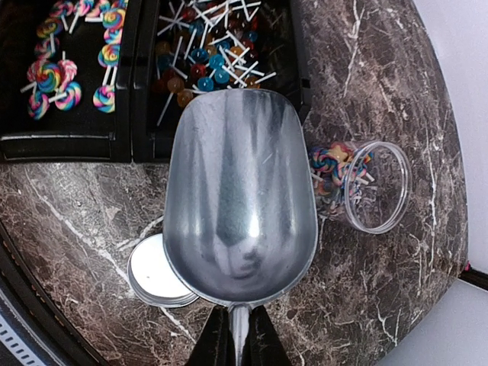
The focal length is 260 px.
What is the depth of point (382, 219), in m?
0.337
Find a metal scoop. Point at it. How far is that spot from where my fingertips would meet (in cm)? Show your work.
Where the fingertips would meet: at (237, 315), depth ≈ 9.4 cm
Metal scoop: at (239, 232), depth ≈ 9.9 cm
Ahead = object depth - fingertip depth = 9.9 - 9.4 = 0.5 cm
Right of the fingertips ≈ 0.1 cm
Down from the fingertips ≈ -3.3 cm
Straight-line distance = √(ahead² + right² + down²) = √(0.5² + 0.1² + (-3.3)²) = 3.3 cm
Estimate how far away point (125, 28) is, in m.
0.133
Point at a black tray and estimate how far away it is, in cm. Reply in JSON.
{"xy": [151, 140], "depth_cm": 16.6}
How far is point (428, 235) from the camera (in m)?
0.385
